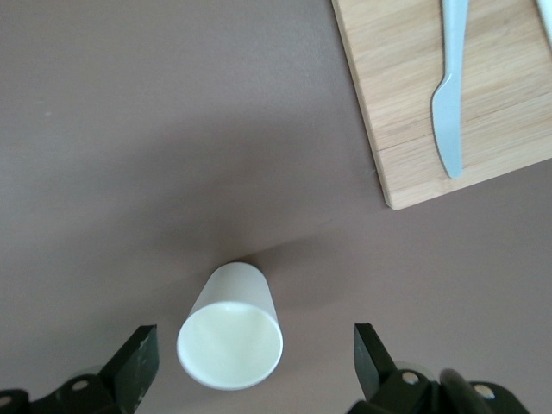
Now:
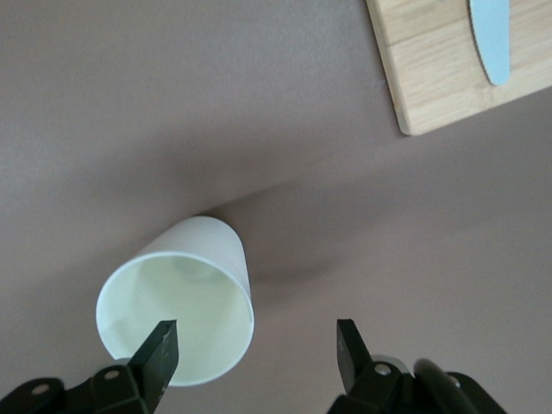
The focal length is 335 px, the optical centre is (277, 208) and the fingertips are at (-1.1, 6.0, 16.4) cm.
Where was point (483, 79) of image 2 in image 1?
[444, 174]
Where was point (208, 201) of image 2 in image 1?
[240, 252]
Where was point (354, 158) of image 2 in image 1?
[352, 222]
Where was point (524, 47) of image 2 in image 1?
[472, 153]
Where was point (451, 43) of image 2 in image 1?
[421, 150]
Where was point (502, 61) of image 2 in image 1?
[457, 162]
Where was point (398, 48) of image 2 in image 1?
[385, 153]
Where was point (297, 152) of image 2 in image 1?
[310, 217]
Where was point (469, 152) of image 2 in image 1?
[436, 219]
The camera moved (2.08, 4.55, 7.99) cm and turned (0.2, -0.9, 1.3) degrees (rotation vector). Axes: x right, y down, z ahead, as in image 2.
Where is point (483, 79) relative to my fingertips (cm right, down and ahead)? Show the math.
Same point in image 1: (444, 174)
Lens distortion: small
Without the rotation = (444, 174) rotated by (-0.2, 0.9, -1.3) degrees = (450, 171)
Disparity in y = 171 - 79 = 92 px
Pixels from centre = 171 - 208 = -37 px
Depth = (focal length × move down - pixels from centre × move ahead) / disparity = (335 × 4.55 - (-37) × 7.99) / 92 = (1524.25 - (-295.63)) / 92 = 1819.88 / 92 = 19.8 cm
Right of the camera = (x - centre x) × depth / focal length = (483 - 277) × 19.8 / 335 = 12.2 cm
Down from the camera = (y - centre y) × depth / focal length = (79 - 208) × 19.8 / 335 = -7.6 cm
Offset = (right, down, depth) - fingertips = (12.2, -7.6, 19.8) - (-1.1, 6.0, 16.4) = (13.3, -13.6, 3.4) cm
Between the fingers? no
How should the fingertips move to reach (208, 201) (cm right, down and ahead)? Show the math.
Same point in image 1: (240, 252)
Lens distortion: small
Without the rotation = (240, 252) rotated by (-0.2, 0.9, -1.3) degrees = (246, 254)
Disparity in y = 254 - 201 = 53 px
Pixels from centre = 254 - 208 = 46 px
Depth = (focal length × move down - pixels from centre × move ahead) / disparity = (335 × 4.55 - 46 × 7.99) / 53 = (1524.25 - 367.54) / 53 = 1156.71 / 53 = 21.8 cm
Right of the camera = (x - centre x) × depth / focal length = (208 - 277) × 21.8 / 335 = -4.5 cm
Down from the camera = (y - centre y) × depth / focal length = (201 - 208) × 21.8 / 335 = -0.5 cm
Offset = (right, down, depth) - fingertips = (-4.5, -0.5, 21.8) - (-1.1, 6.0, 16.4) = (-3.4, -6.5, 5.4) cm
Between the fingers? no
